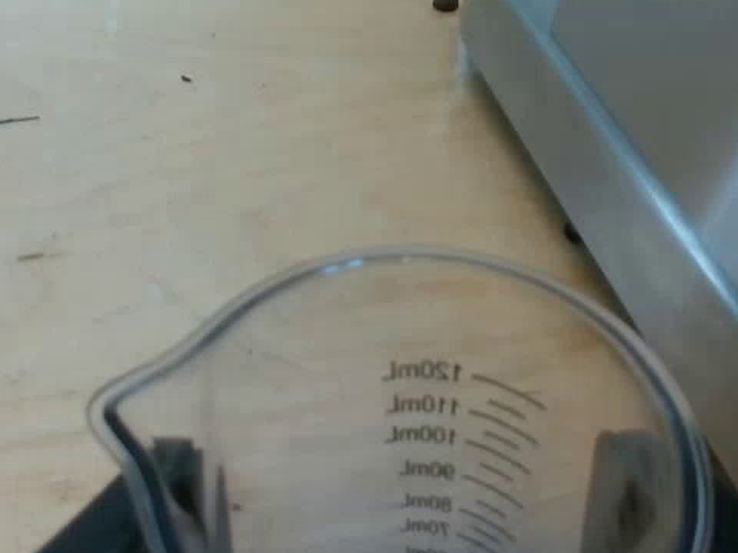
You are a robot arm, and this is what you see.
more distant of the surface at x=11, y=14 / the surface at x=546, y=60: the surface at x=11, y=14
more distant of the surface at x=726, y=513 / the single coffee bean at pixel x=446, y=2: the single coffee bean at pixel x=446, y=2
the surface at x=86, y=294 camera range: 25.0 cm
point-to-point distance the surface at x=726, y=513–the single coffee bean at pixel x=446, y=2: 30.1 cm
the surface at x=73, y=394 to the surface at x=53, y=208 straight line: 6.9 cm
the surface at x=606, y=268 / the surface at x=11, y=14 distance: 23.6 cm
